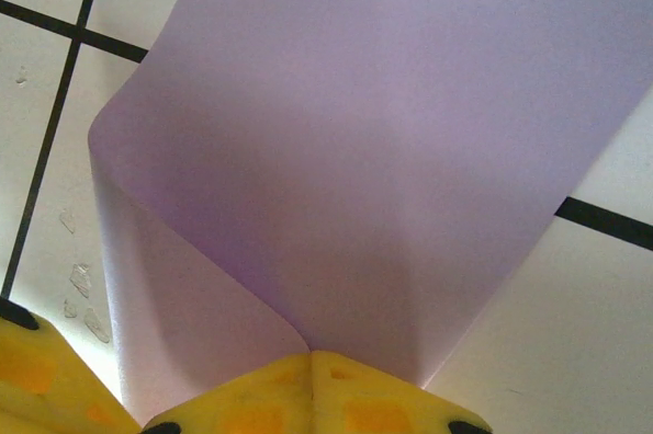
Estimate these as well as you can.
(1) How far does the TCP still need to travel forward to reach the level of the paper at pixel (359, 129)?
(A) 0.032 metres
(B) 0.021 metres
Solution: B
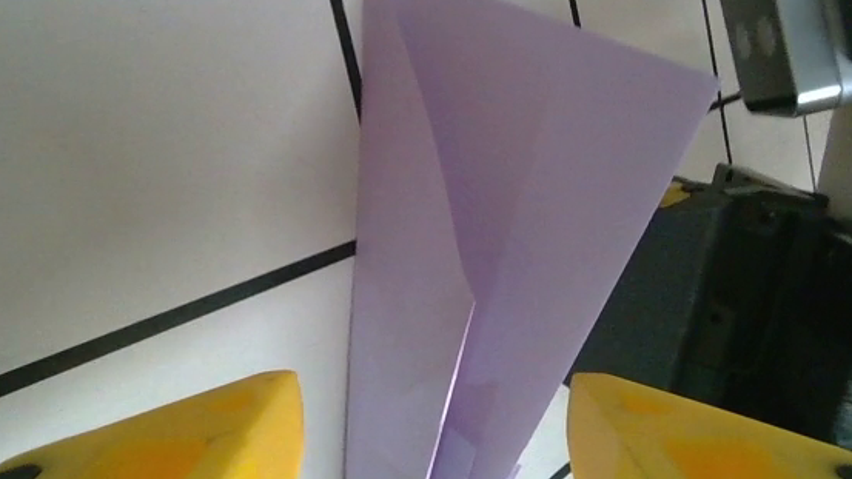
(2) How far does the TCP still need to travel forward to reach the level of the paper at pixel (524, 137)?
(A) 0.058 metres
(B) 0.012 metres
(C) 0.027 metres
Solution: A
